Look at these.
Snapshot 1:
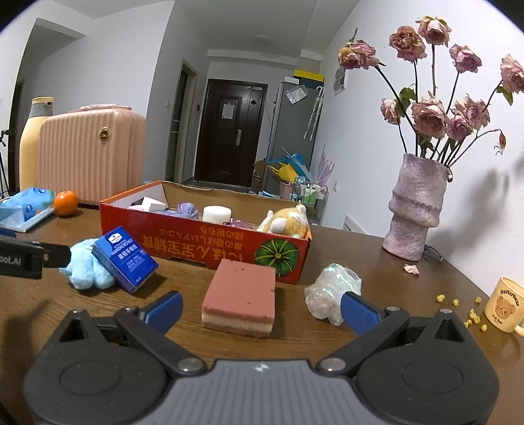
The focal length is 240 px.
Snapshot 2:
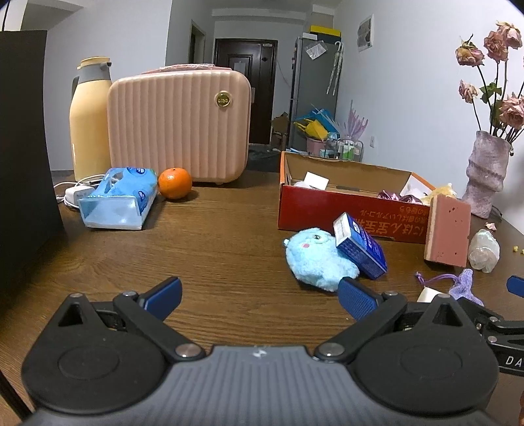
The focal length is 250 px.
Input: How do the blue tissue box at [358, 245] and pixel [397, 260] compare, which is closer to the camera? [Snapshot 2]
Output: blue tissue box at [358, 245]
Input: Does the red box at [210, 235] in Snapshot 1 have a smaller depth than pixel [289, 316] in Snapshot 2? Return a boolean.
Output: False
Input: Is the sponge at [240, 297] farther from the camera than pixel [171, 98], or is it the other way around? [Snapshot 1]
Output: pixel [171, 98]
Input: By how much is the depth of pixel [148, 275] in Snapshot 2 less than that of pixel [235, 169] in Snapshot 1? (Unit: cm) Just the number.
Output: 447
